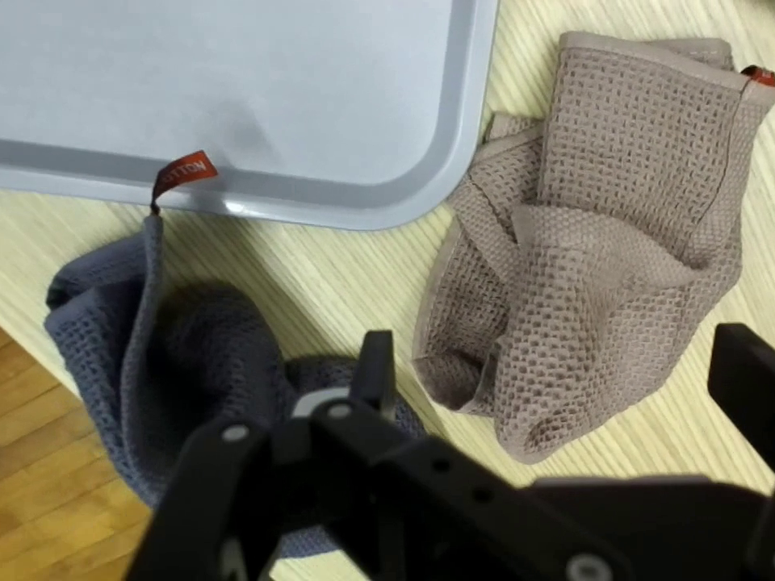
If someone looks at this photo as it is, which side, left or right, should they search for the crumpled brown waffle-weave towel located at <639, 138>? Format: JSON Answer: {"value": "right"}
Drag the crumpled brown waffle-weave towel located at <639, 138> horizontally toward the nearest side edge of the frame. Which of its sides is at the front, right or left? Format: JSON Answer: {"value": "right"}
